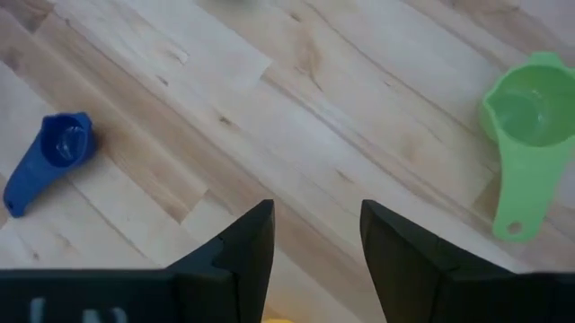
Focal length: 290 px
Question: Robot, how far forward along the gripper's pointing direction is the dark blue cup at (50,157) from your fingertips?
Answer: ~0.162m

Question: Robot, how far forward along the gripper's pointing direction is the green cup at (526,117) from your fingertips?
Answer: ~0.138m

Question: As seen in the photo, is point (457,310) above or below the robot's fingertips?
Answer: Below

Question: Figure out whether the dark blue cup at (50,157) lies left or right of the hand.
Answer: Left

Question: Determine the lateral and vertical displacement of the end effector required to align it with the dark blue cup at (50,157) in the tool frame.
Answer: Left by 0.240m, down by 0.034m

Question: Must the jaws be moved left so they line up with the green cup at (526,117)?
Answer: No

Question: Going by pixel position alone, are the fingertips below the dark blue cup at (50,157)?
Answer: Yes

